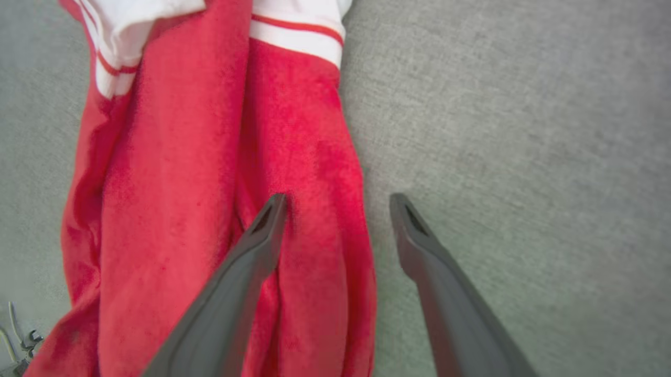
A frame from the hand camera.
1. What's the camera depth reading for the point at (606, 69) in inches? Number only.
4.0
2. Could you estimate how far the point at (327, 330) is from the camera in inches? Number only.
3.8
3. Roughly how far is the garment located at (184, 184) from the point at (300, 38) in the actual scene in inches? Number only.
2.9
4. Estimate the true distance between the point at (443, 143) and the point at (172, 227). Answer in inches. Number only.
4.5
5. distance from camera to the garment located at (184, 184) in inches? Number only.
3.8
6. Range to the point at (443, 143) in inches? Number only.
4.3
